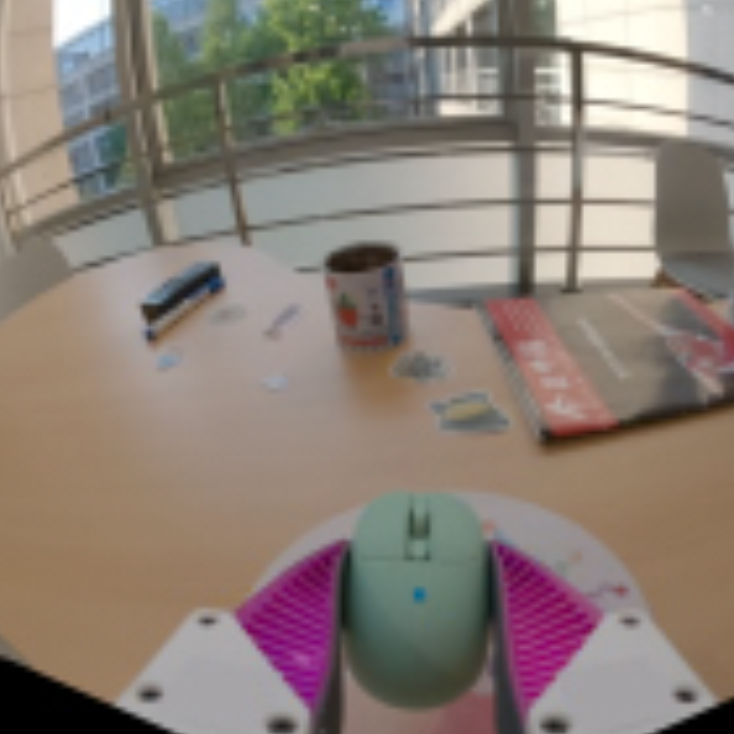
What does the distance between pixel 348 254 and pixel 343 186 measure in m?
1.34

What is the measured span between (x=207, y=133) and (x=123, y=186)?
0.49m

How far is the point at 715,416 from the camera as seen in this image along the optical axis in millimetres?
293

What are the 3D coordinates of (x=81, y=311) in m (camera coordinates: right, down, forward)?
(-0.492, -0.095, 0.668)

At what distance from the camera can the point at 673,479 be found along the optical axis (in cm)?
25.6

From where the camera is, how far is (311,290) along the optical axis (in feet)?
1.84

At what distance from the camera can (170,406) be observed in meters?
0.41

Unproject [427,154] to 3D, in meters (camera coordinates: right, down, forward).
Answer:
(0.207, -0.786, 1.559)

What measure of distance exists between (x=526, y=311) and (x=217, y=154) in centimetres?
161.9

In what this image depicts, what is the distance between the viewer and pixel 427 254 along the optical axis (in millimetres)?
1779

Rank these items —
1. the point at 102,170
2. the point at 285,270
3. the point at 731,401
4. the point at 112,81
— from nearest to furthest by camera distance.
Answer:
the point at 731,401 → the point at 285,270 → the point at 112,81 → the point at 102,170

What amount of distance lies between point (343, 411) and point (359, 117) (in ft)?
4.94

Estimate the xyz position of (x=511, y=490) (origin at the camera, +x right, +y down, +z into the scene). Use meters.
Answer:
(0.093, 0.080, 0.281)

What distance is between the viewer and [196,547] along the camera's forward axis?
0.903 feet

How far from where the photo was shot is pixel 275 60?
1.36m

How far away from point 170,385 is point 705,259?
1.48 meters

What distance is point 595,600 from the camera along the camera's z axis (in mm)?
202

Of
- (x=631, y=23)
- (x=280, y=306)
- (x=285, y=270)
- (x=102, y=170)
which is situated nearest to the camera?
(x=280, y=306)

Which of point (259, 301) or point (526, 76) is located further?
point (526, 76)

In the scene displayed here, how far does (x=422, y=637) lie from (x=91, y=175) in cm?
223.7

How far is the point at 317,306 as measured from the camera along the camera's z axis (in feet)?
1.73

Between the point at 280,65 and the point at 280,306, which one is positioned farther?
the point at 280,65

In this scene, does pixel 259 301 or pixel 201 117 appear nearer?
pixel 259 301
